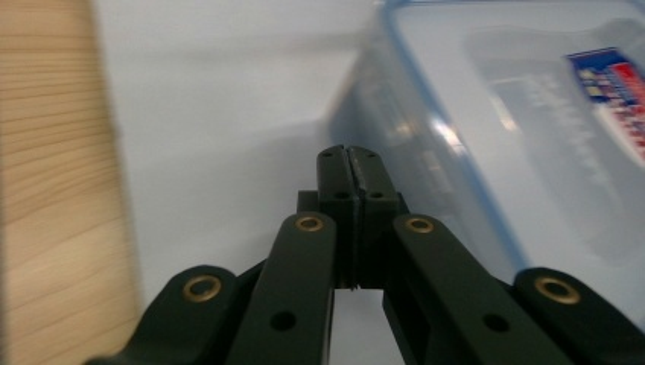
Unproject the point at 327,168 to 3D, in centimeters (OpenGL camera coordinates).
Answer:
(0.2, 0.5, -10.1)

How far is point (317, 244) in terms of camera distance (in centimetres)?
7.2

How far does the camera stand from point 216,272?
64 millimetres

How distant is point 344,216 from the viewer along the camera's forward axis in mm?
86

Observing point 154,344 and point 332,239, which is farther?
point 332,239

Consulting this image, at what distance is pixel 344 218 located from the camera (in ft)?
0.28

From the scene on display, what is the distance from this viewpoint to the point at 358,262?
0.09m

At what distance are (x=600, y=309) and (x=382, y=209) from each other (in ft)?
0.15

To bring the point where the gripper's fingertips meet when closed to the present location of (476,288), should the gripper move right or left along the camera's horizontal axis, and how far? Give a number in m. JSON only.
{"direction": "right", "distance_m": 0.023}

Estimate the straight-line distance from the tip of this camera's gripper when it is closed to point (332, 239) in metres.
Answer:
0.04

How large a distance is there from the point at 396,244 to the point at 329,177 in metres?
0.03

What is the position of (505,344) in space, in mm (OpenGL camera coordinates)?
(27, -24, -48)

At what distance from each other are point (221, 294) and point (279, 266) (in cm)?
1.2

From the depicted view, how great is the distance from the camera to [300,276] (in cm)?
6.2

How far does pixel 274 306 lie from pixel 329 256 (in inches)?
0.66

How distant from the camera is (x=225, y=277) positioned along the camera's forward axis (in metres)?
0.06

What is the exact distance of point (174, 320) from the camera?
2.11 inches

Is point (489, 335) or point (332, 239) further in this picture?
point (332, 239)

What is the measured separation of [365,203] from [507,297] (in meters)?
0.04

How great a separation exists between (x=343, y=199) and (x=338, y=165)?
0.02 metres

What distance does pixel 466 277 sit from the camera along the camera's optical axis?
0.06 m

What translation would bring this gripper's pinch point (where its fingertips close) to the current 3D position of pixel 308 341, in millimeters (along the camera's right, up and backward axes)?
(-7, -28, 59)

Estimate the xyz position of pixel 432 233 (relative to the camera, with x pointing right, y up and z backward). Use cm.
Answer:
(2.5, -1.2, -7.5)
